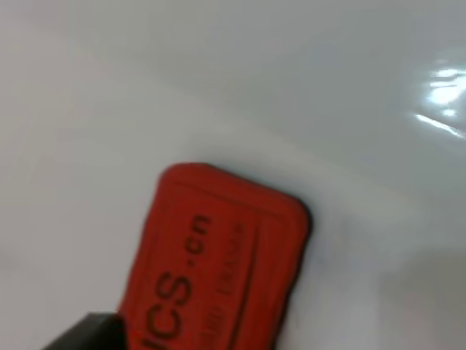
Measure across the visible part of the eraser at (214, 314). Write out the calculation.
Actual size: about 6.1 cm
Endpoints: (126, 287), (277, 333)
Size in pixels = sqrt((277 - 126)^2 + (333 - 287)^2) = 158 px
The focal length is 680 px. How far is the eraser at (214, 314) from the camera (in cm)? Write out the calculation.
Depth = focal length * actual size / size in pixels = 680 * 6.1 / 158 = 26.3 cm
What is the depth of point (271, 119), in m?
0.27
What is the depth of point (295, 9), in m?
0.27
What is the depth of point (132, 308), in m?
0.26
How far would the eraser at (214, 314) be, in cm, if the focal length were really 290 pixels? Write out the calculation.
Depth = focal length * actual size / size in pixels = 290 * 6.1 / 158 = 11.2 cm
